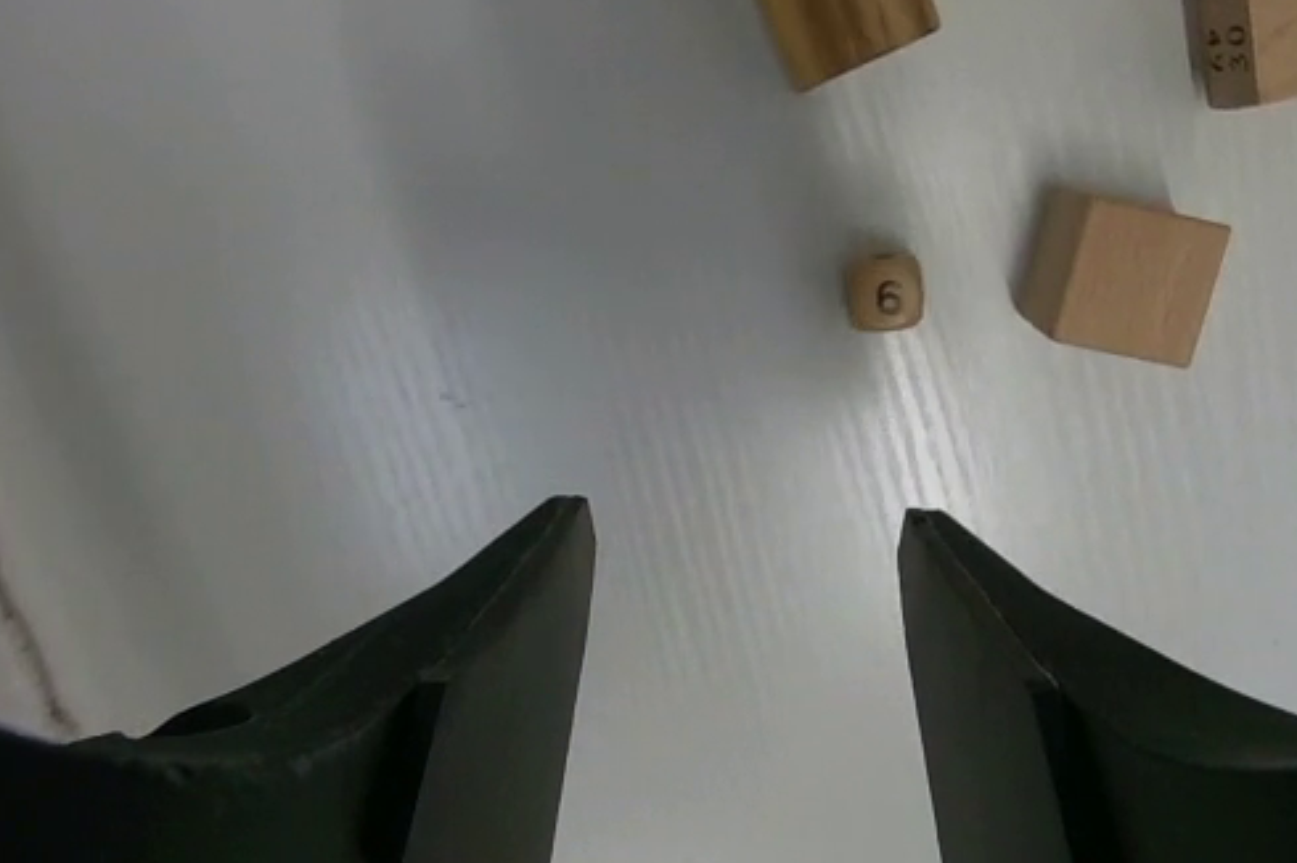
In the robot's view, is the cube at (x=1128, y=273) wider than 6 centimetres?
no

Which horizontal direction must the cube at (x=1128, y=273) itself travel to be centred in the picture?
left

